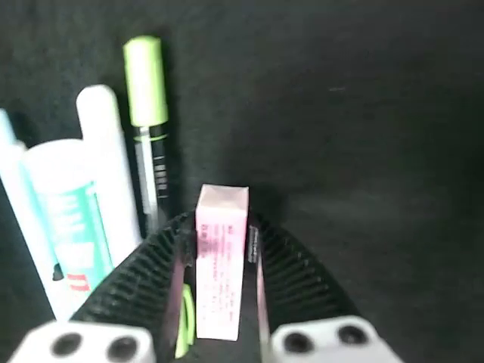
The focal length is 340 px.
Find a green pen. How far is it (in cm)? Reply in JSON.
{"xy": [144, 64], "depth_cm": 10.7}
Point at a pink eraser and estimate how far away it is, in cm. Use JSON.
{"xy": [222, 207], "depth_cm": 11.8}
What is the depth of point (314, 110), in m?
0.120
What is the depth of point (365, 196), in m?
0.134
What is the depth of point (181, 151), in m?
0.127
